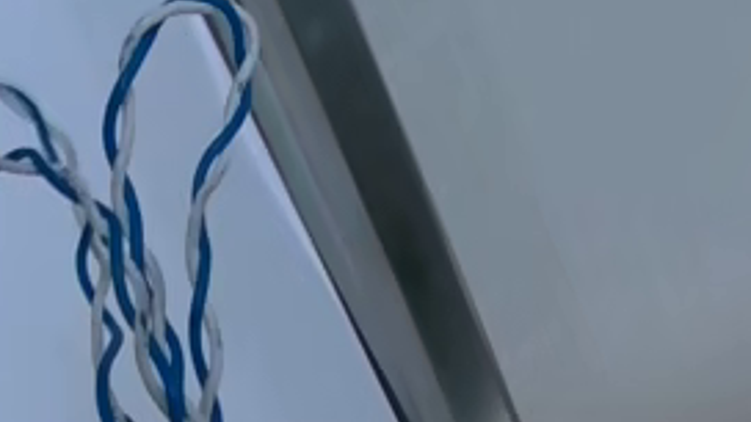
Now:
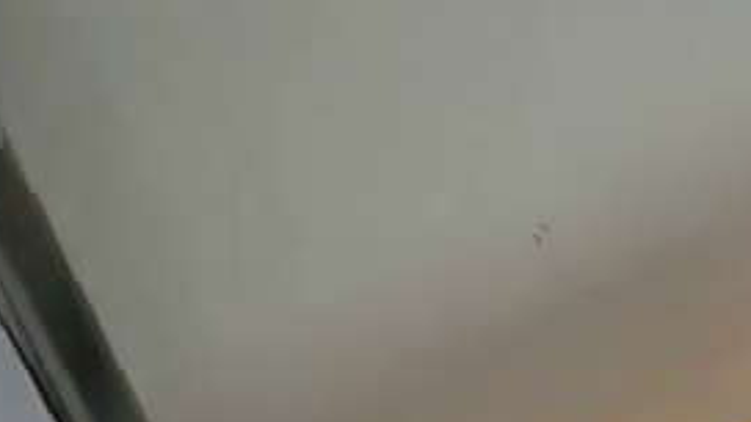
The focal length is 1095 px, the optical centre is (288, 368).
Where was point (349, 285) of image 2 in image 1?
out of view
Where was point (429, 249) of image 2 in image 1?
out of view
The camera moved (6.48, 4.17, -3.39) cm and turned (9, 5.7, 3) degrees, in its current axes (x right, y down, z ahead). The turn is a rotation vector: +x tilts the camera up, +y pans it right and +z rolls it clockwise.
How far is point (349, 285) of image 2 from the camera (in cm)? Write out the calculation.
In image 1: out of view, so can't triangulate
Depth by eye ≈ 29.1 cm
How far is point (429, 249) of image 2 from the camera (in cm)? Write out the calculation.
In image 1: out of view, so can't triangulate
Depth by eye ≈ 29.5 cm
